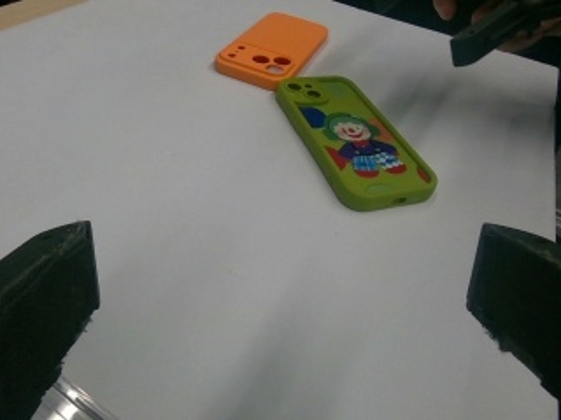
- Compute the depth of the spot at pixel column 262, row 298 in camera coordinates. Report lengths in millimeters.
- Roughly 205 millimeters.
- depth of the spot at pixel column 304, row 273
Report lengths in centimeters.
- Close to 22.0 centimeters.
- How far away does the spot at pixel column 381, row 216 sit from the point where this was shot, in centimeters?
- That's 26.2 centimeters.
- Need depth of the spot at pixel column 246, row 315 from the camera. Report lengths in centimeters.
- Roughly 19.6 centimeters.
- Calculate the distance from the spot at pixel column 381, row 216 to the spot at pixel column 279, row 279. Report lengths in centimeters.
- About 9.0 centimeters apart.
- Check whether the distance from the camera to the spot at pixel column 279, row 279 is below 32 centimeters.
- Yes.
